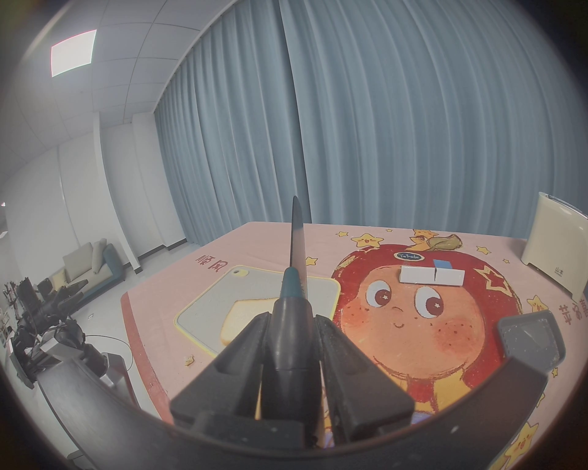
Prompt: Estimate, in the real 3D scene, the distance from the spot at (177, 339) to the spot at (248, 210). Tell me briefly.
Response: Estimated: 1.38 m.

Prompt: Camera distance of the spot at (221, 119)? Tell me briefly.
Response: 1.21 m from the camera.

Prompt: Distance from the spot at (236, 315) to the spot at (320, 311)? Tell me briefly.
Response: Roughly 0.13 m.

Prompt: What's the depth of the spot at (248, 210) in this frame? Tell me briefly.
Response: Depth: 1.48 m.

Prompt: In terms of distance from the camera, by what margin does the spot at (157, 218) exceed the spot at (236, 315)? Tell me briefly.
Response: Something like 2.38 m.

Prompt: The spot at (178, 141) or the spot at (320, 311), farther from camera? Answer in a sentence.
Response: The spot at (178, 141) is deeper.

Prompt: I want to know how far the spot at (177, 339) is from the camera. Answer in a sentence.
Response: The camera is 0.19 m from the spot at (177, 339).

